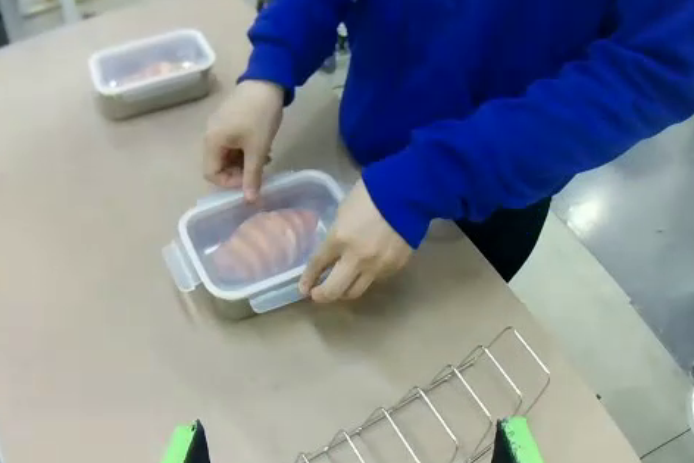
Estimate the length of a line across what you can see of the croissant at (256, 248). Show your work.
Physical size ≈ 13.4 cm
Endpoints: (215, 267), (319, 221)
Size in pixels = sqrt((319 - 215)^2 + (267 - 221)^2) = 114 px
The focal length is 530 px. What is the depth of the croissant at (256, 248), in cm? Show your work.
Depth = focal length * physical size / size in pixels = 530 * 13.4 / 114 = 62.3 cm
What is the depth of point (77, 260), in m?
0.604
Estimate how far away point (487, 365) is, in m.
0.550
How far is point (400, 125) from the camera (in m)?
0.639
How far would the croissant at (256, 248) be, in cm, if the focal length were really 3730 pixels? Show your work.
Depth = focal length * physical size / size in pixels = 3730 * 13.4 / 114 = 438.4 cm
